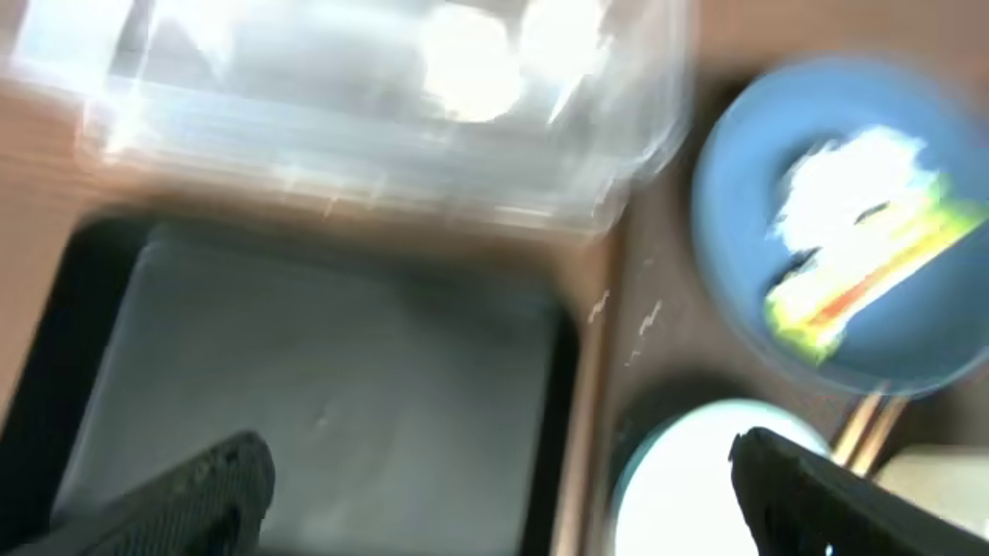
how far do the fingers have to go forward to get to the black tray at [309, 385]
A rough figure will do.
Answer: 16 centimeters.
wrist cam: the tub at [356, 107] above or below the jaws' center line, how far
A rough figure will do.
Answer: Looks like 3 centimeters up.
need to line the fingers up with the bowl at [697, 479], which way, left or right?
Answer: My answer: right.
How far is the tub at [356, 107] laterally from where the fingertips are? A rough figure will do.
Answer: Close to 9 centimeters left.
From the fingertips, how far forward (along the gripper axis) is the bowl at [697, 479]? A rough figure will do.
Answer: It's 14 centimeters.
Could you work out how far sideways the hand must move to line up with the black tray at [309, 385]? A rough figure will do.
Answer: 11 centimeters left.
Relative to my gripper, is the plate at [748, 198] on the left or the right?
Answer: Right for the plate at [748, 198].
